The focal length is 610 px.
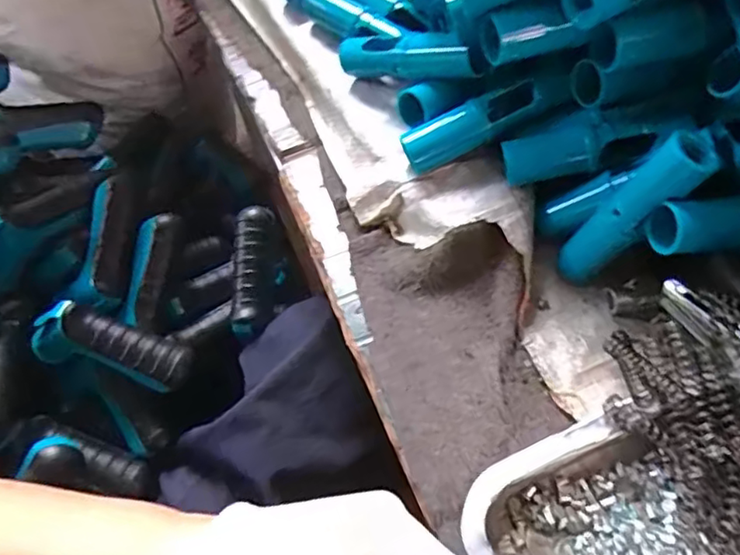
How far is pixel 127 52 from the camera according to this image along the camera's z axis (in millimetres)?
636

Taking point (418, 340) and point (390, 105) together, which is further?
point (390, 105)

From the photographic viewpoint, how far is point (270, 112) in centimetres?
53.2

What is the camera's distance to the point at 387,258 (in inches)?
16.80

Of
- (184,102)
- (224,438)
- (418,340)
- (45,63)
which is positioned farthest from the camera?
(184,102)

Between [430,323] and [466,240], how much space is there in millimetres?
60

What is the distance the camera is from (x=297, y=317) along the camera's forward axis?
53.6cm

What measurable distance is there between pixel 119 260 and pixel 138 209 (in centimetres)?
4.7

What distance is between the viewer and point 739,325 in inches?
13.09

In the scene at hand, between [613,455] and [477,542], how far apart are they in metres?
0.091

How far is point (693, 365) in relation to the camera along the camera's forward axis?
1.039ft

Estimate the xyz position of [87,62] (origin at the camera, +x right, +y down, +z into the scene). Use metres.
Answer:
(-0.288, -0.221, 0.634)

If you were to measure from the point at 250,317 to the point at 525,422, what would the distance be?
263mm

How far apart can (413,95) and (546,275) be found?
15.4cm

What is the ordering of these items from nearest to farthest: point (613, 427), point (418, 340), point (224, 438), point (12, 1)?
point (613, 427) < point (418, 340) < point (224, 438) < point (12, 1)

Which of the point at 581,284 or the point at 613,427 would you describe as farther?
the point at 581,284

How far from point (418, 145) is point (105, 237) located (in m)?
0.297

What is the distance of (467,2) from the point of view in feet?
1.136

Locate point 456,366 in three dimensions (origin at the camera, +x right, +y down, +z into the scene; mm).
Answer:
(55, 56, 384)

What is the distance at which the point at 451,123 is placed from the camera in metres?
0.401

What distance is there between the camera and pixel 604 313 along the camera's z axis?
39.1 centimetres

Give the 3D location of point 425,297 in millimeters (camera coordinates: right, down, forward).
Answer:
(38, 13, 410)
